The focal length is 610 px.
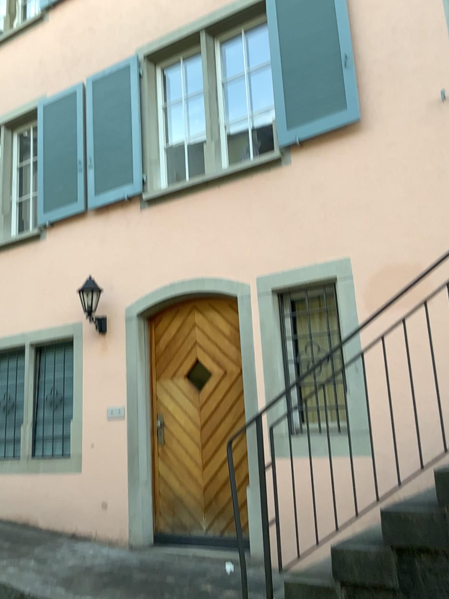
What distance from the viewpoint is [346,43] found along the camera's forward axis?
4.70m

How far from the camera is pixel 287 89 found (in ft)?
15.9

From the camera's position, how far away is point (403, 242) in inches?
170

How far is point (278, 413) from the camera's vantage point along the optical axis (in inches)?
183

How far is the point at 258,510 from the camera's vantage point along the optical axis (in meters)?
3.45

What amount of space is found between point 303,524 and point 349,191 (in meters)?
2.44

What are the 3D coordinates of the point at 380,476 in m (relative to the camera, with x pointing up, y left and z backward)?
(-1.19, -1.06, -4.19)

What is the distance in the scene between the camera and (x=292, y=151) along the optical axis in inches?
192

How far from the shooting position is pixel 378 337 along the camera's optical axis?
433 cm

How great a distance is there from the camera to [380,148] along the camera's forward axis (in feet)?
14.8

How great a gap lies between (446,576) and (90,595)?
2330 millimetres

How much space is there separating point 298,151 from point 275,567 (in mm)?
3045

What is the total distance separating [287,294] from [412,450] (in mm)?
1514

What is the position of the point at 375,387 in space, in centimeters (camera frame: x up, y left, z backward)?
(-62, -105, -429)

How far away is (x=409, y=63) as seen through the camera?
445 cm

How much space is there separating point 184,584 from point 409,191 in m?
3.12

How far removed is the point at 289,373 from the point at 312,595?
1.89 meters

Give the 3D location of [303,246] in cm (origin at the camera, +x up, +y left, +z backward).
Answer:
(42, -62, -474)
